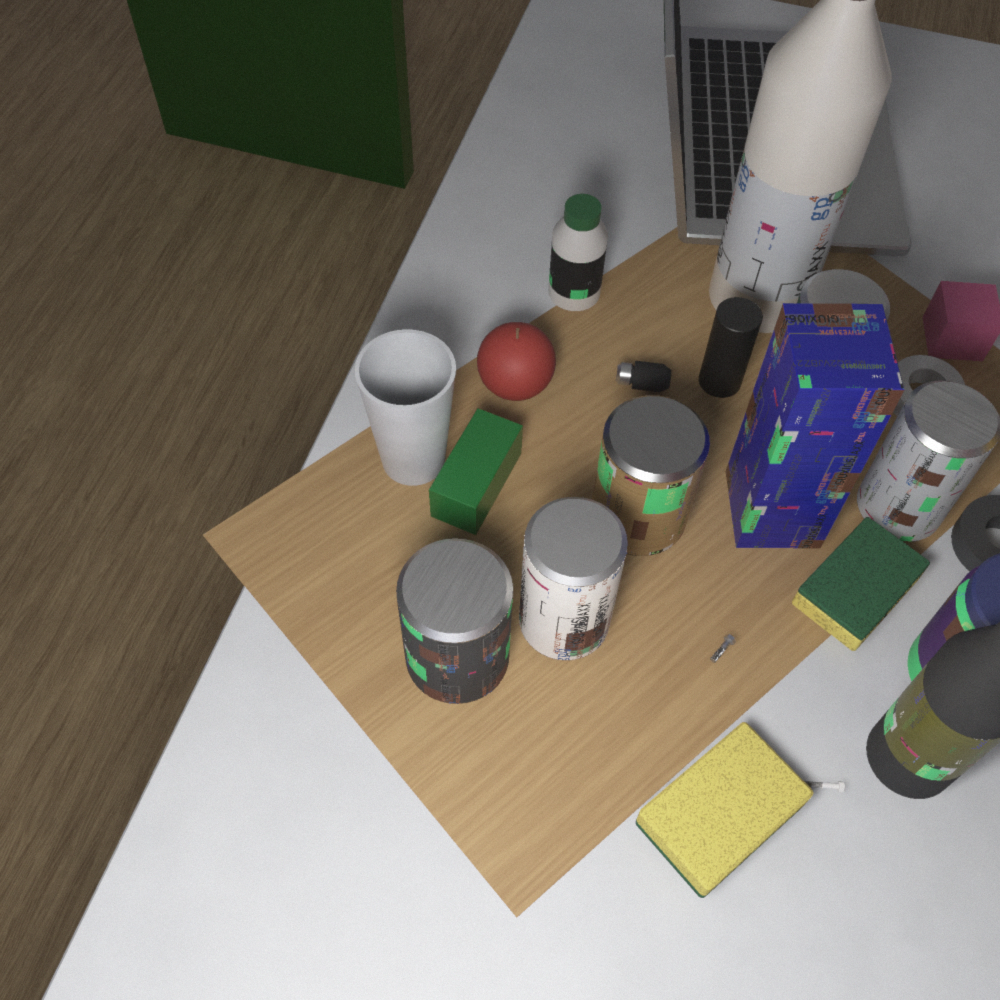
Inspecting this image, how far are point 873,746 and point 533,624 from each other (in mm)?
243

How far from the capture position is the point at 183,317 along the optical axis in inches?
82.20

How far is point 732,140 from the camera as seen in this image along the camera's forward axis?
3.501 ft

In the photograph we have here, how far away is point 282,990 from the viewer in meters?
0.672

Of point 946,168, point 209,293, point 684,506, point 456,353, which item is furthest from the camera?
point 209,293

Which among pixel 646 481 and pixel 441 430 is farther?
pixel 441 430

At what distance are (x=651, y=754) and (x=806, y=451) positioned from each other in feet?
0.755

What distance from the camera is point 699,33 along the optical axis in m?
1.156

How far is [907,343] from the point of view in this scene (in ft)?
3.122

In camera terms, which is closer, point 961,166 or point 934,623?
point 934,623

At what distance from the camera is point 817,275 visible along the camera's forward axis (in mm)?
827

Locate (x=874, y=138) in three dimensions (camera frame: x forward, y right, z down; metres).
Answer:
(1.073, 0.364, -0.352)

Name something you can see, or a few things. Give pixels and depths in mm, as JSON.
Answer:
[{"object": "plug", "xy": [644, 376], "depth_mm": 901}, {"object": "box", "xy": [476, 471], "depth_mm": 826}]

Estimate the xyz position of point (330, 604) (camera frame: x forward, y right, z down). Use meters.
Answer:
(0.810, -0.125, 0.077)

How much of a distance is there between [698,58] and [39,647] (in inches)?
50.93

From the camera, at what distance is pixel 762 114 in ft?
2.625

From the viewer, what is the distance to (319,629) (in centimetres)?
80.0

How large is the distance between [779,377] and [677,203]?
0.310 m
